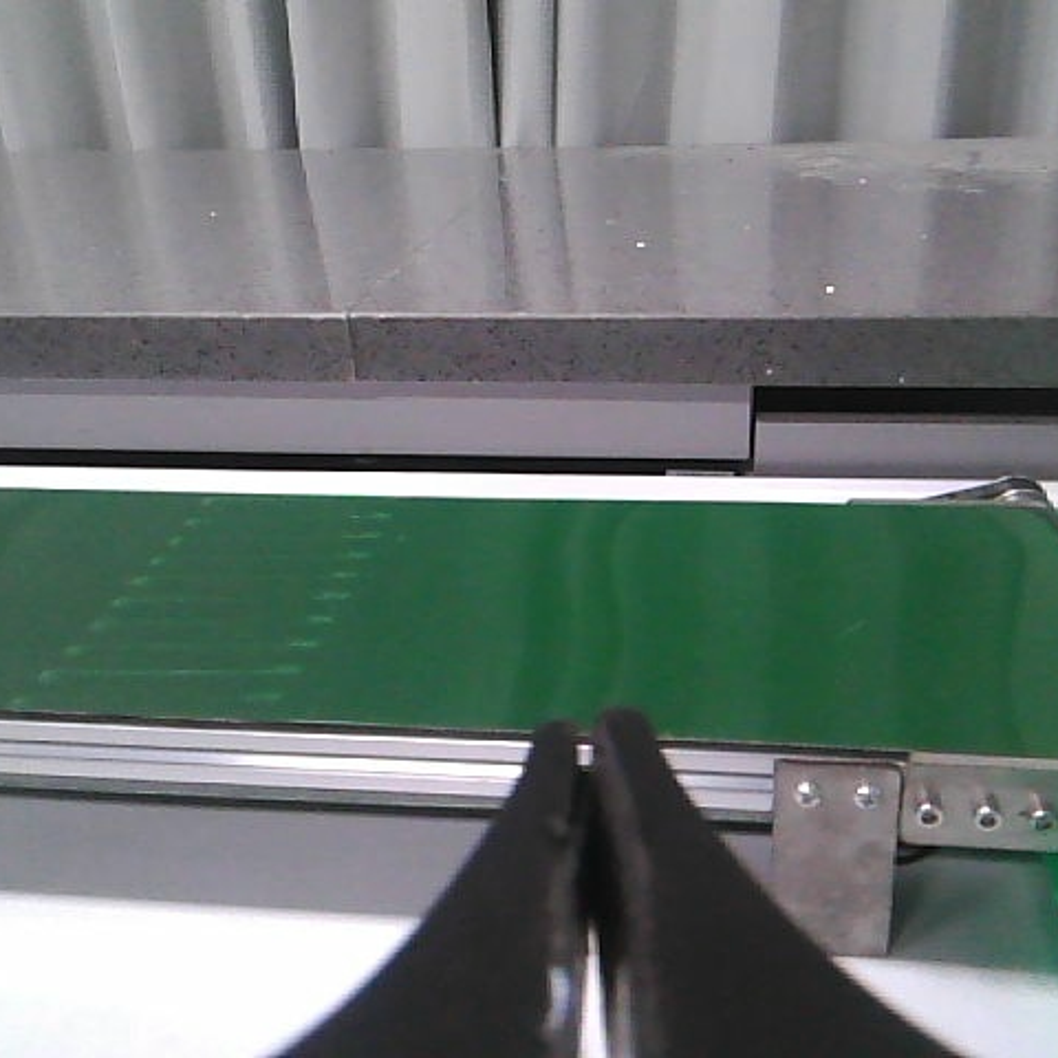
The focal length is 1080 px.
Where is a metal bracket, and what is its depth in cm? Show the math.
Position in the image: (836, 805)
Edge pixels: (775, 855), (894, 858)
Size in pixels = sqrt((894 - 775)**2 + (858 - 855)**2) = 119 px
True size ~ 3.2 cm
Distance from the camera = focal length * true size / size in pixels = 1080 * 3.2 / 119 = 29.0 cm
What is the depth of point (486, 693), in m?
0.319
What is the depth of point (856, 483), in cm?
58.8
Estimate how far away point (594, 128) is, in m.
1.050
